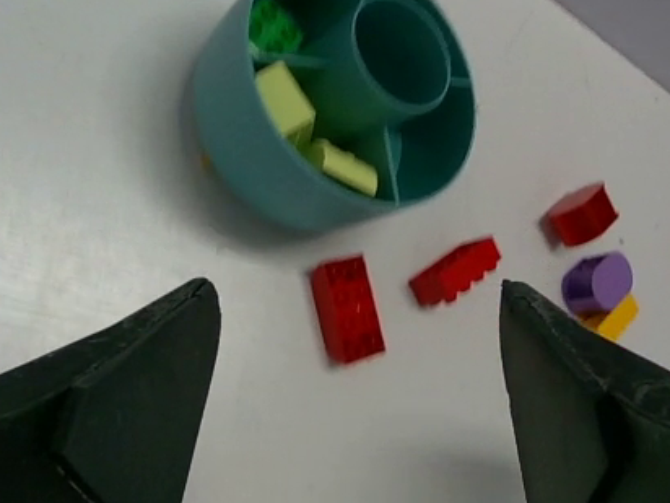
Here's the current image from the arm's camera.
Of the surface at (127, 256) and the surface at (657, 82), the one farther from the camera is the surface at (657, 82).
Measured in 3D, the distance from the surface at (412, 33) to the surface at (348, 150) is 7cm.
Of the two, the surface at (488, 145) and the surface at (33, 341), the one nearest the camera is the surface at (33, 341).
The surface at (412, 33) has a depth from the camera of 33cm.
Along the camera's viewing axis, the surface at (456, 46) is 37cm out.
